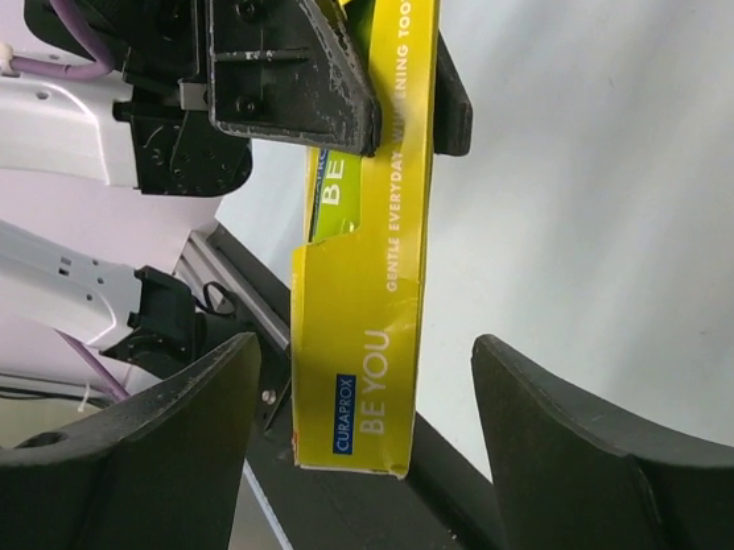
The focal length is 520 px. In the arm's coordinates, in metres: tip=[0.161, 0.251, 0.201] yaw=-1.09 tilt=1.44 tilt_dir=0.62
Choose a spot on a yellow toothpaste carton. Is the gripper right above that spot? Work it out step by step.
Yellow toothpaste carton: pixel (358, 269)
Where the gripper would land: (364, 345)
Offset right in the image ≈ 0.017 m
Offset up in the image ≈ 0.010 m
Image right, in the arm's axes = (cos(yaw), sin(yaw)) = (cos(-1.09), sin(-1.09)) = (0.462, -0.887)
Image up, in the arm's axes = (-sin(yaw), cos(yaw)) = (0.887, 0.462)
Move = offset right × image right + offset up × image up = 0.017 × (0.462, -0.887) + 0.010 × (0.887, 0.462) = (0.017, -0.010) m
Goal = tip + move = (0.161, 0.251) + (0.017, -0.010) = (0.178, 0.241) m
Distance to move = √(0.017² + (-0.010)²) = 0.01972 m
Lined up (within 0.02 m)? 0.01972 < 0.02, so yes
